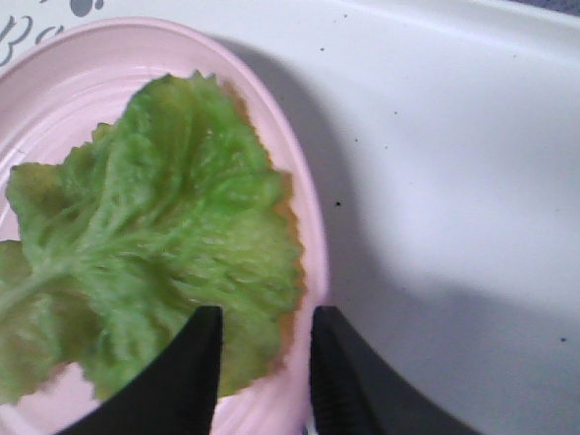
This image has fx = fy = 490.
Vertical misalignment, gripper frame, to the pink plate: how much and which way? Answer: That's 5.0 centimeters up, gripper frame.
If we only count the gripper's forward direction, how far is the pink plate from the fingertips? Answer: About 13.0 centimeters.
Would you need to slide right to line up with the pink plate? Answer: no
